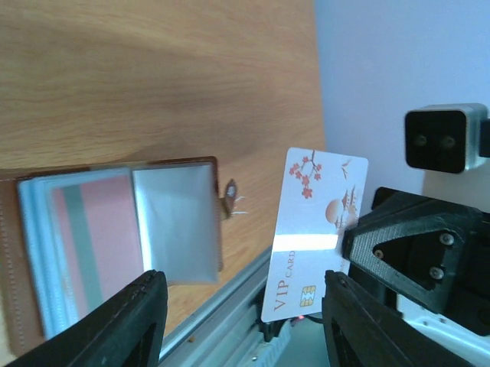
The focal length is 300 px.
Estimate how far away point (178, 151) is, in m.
0.275
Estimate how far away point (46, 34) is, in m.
0.182
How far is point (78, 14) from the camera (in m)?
0.198
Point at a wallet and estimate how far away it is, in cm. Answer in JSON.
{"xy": [164, 214], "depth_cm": 22.3}
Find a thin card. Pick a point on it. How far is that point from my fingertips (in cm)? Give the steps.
Where the fingertips would meet: pixel (244, 287), depth ≈ 9.5 cm
Thin card: pixel (322, 190), depth ≈ 14.6 cm
Ahead = object depth - fingertip depth = 14.6 - 9.5 = 5.1 cm
Right of the fingertips ≈ 3.8 cm
Down from the fingertips ≈ -2.9 cm
Distance = √(ahead² + right² + down²) = √(5.1² + 3.8² + (-2.9)²) = 7.0 cm
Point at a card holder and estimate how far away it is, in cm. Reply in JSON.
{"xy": [23, 317], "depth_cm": 16.5}
